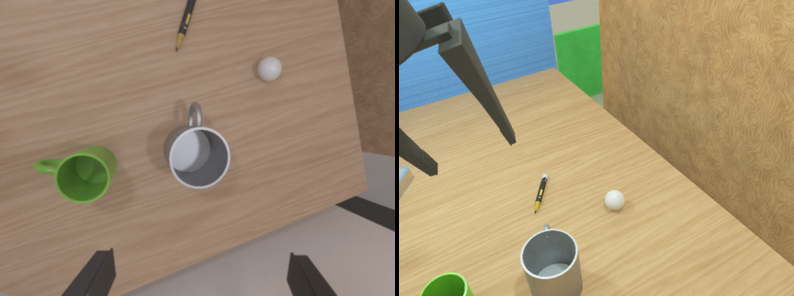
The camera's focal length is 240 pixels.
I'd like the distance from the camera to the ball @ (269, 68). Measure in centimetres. Roughly 39.5 cm.
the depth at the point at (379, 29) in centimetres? It's roughly 59.6 cm from the lens.
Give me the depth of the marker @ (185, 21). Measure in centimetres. Roughly 37.9 cm from the viewpoint.
